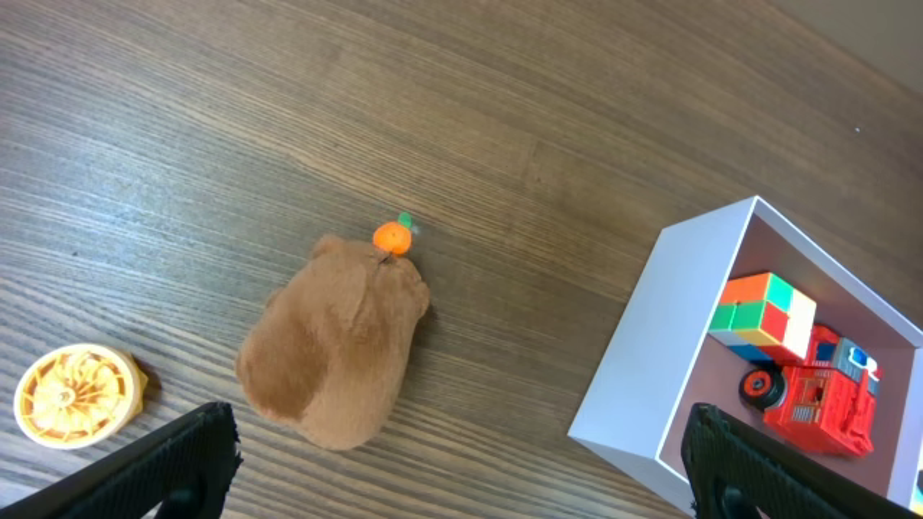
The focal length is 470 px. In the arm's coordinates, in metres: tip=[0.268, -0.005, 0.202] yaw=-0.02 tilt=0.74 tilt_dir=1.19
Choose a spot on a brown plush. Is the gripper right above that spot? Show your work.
Brown plush: pixel (322, 359)
Going straight down, the gripper lands at: (372, 391)
Error right in the image ≈ -0.024 m
Error up in the image ≈ 0.015 m
Image right, in the arm's axes = (cos(yaw), sin(yaw)) = (cos(-0.02), sin(-0.02)) = (1.000, -0.020)
Image up, in the arm's axes = (-sin(yaw), cos(yaw)) = (0.020, 1.000)
Move = error right * image right + error up * image up = -0.024 * (1.000, -0.020) + 0.015 * (0.020, 1.000) = (-0.024, 0.015) m
New position = tip + move = (0.268, -0.005) + (-0.024, 0.015) = (0.244, 0.010) m
Distance to move = sqrt((-0.024)^2 + 0.015^2) = 0.028 m
Lined up (within 0.02 m)? 0.028 >= 0.02, so no
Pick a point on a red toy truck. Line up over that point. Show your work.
Red toy truck: pixel (812, 395)
Going straight down, the gripper lands at: (372, 391)
Error right in the image ≈ 0.317 m
Error up in the image ≈ -0.007 m
Image right, in the arm's axes = (cos(yaw), sin(yaw)) = (cos(-0.02), sin(-0.02)) = (1.000, -0.020)
Image up, in the arm's axes = (-sin(yaw), cos(yaw)) = (0.020, 1.000)
Move = error right * image right + error up * image up = 0.317 * (1.000, -0.020) + (-0.007) * (0.020, 1.000) = (0.317, -0.013) m
New position = tip + move = (0.268, -0.005) + (0.317, -0.013) = (0.585, -0.018) m
Distance to move = sqrt(0.317^2 + (-0.013)^2) = 0.317 m
Lined up before the move (within 0.02 m)? 0.317 >= 0.02, so no
